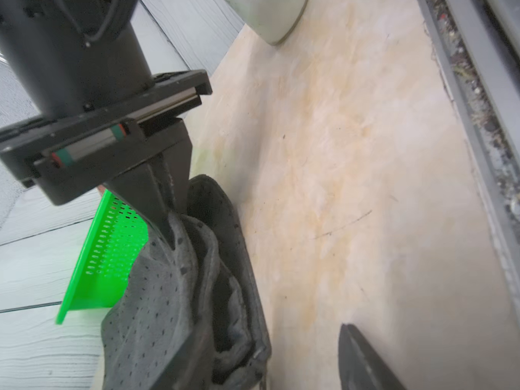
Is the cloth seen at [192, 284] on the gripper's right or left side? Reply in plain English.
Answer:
The side of the gripper that the cloth seen at [192, 284] is on is the left.
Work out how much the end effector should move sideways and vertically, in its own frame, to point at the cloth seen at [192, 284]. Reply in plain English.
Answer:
The alignment correction needed for the cloth seen at [192, 284] in the gripper's frame is 4.2 cm left and 2.9 cm down.
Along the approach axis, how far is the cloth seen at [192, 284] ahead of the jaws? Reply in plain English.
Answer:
Measured along the approach axis, the fingertips are short of the cloth seen at [192, 284] by 4.4 cm.
